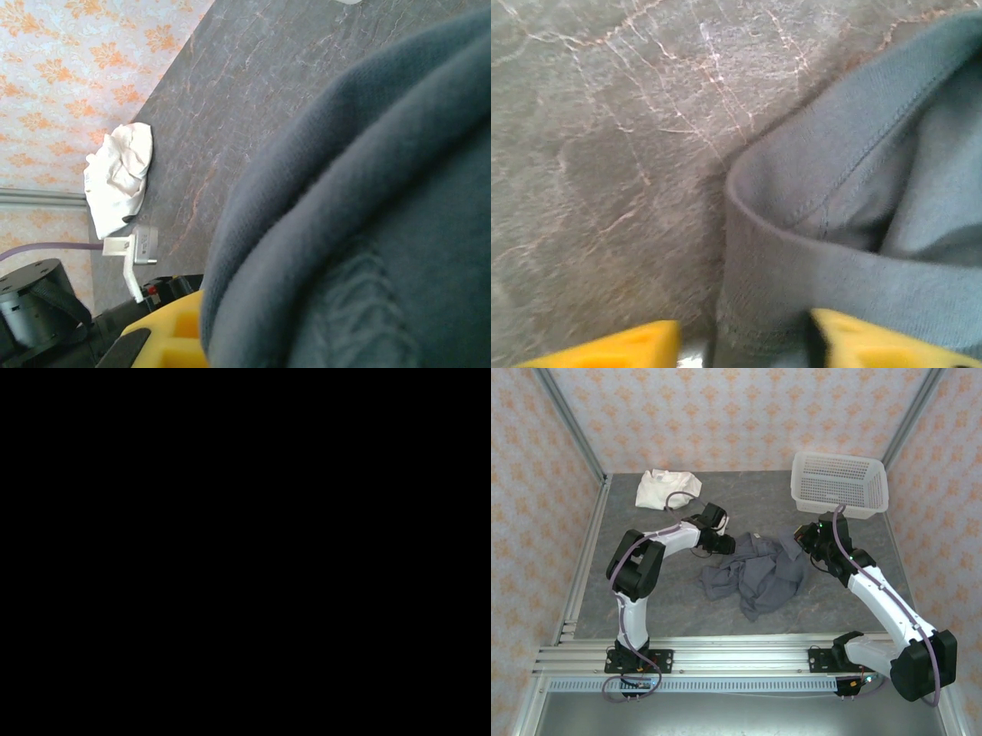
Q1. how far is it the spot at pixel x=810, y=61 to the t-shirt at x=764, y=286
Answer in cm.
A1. approx. 6 centimetres

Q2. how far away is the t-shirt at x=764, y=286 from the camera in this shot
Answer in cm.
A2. approx. 9 centimetres

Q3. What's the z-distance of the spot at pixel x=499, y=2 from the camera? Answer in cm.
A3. approx. 8 centimetres

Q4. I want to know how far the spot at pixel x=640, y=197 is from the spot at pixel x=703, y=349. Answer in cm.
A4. approx. 5 centimetres

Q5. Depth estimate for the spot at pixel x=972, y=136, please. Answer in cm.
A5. approx. 11 centimetres

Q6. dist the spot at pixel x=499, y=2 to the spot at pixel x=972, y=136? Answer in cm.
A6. approx. 13 centimetres

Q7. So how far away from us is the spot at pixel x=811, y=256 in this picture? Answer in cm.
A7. approx. 9 centimetres

